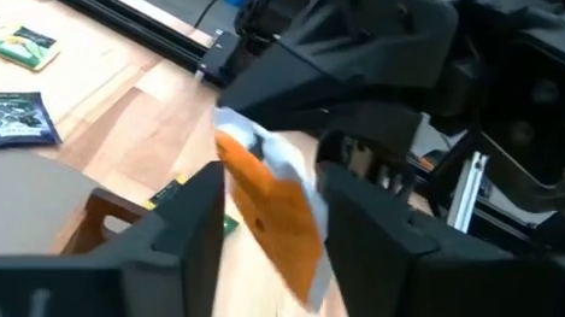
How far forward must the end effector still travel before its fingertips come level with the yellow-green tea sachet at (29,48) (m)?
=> 0.345 m.
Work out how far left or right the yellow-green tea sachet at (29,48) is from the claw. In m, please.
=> Left 0.249 m.
